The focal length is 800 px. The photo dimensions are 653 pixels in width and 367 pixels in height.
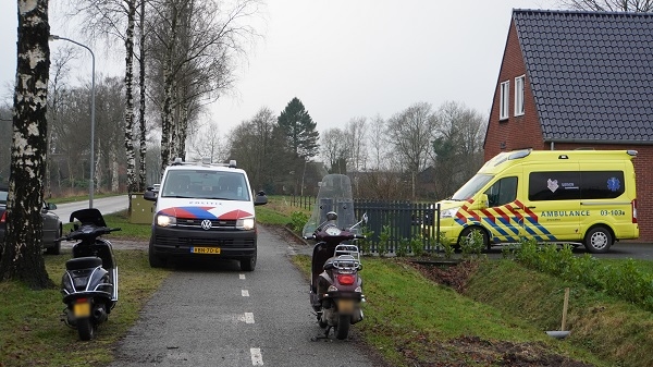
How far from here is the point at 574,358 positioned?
885cm

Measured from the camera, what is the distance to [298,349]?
27.6 ft

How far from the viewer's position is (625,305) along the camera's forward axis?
11.4 meters

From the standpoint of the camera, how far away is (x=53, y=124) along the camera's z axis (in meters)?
64.9

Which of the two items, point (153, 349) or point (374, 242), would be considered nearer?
point (153, 349)

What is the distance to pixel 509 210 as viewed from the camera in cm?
2017

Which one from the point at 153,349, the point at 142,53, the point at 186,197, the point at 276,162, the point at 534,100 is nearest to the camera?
the point at 153,349

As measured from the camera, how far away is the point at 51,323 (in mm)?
9219

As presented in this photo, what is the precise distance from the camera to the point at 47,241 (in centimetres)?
1648

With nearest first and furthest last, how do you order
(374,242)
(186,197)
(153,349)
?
(153,349) < (186,197) < (374,242)

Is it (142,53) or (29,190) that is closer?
(29,190)

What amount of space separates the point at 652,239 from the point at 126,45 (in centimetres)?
2036

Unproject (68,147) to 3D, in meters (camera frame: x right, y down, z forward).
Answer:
(-23.95, -3.33, 74.19)

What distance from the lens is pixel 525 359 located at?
27.5ft

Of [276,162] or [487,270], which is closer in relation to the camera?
[487,270]

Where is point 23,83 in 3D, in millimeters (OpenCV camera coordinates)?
(-4321, -1427, 11414)

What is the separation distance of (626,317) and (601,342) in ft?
1.59

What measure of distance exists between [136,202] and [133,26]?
6891mm

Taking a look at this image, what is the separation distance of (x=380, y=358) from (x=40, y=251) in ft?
19.7

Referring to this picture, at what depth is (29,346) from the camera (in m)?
8.00

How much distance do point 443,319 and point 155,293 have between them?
428 cm

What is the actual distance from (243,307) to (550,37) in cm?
2101

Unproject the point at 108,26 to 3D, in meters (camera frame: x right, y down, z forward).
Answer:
(-8.63, -6.20, 31.67)
